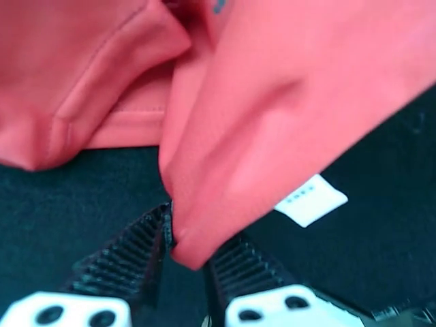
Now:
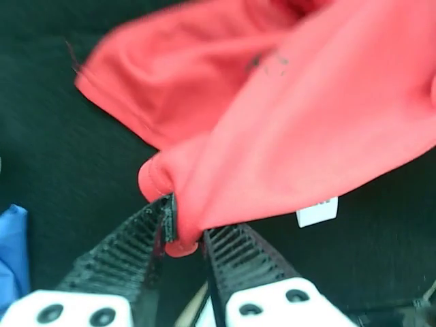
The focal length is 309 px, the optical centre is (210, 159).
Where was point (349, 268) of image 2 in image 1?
[390, 228]
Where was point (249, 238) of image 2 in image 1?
on the gripper
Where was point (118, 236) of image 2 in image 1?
on the gripper
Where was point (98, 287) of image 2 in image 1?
on the gripper
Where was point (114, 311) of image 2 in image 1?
on the gripper
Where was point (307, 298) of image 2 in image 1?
on the gripper
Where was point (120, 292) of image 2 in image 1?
on the gripper
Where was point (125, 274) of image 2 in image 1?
on the gripper
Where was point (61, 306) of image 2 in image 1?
on the gripper
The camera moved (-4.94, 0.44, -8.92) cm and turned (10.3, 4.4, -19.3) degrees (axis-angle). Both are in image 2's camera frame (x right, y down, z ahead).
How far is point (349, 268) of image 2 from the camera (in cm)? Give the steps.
Match in image 1: (390, 228)
Lens distortion: small
Corrected for the turn = (390, 228) rotated by (-10.3, -4.4, 19.3) degrees = (329, 340)
Shift in y = 340 - 268 = 72 px
Pixels from centre = 340 - 159 = 181 px
Depth = (focal length · move down - pixels from centre · move ahead) / shift = (309 · 0.44 - 181 · (-8.92)) / 72 = (135.96 - (-1614.52)) / 72 = 1750.48 / 72 = 24.3 cm
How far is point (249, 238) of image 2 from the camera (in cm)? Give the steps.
Match in image 1: it moves with the camera, so can't triangulate
Estimated depth ≈ 10.3 cm
